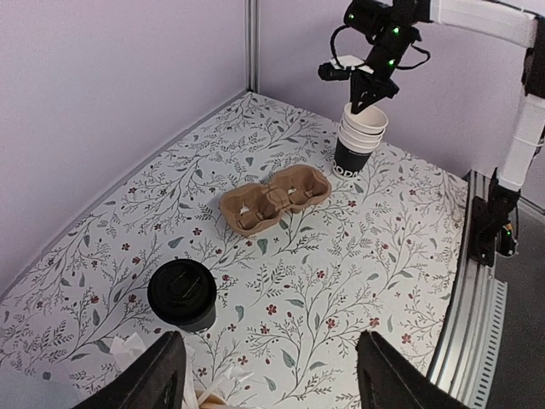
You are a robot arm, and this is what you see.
Q: Looking at this photo, what's the depth of the spot at 262,285, in inches? Return JSON.
A: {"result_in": 18.2}
Q: How far does the camera sit from the spot at 440,106, in inches? Return JSON.
A: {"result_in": 25.1}
Q: Which one is farther, camera-wise: the spot at 134,43 or the spot at 464,187? Return JSON.
A: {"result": "spot at 464,187"}
Q: Farther one, the spot at 58,229 or the spot at 270,54? Return JSON.
A: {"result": "spot at 270,54"}
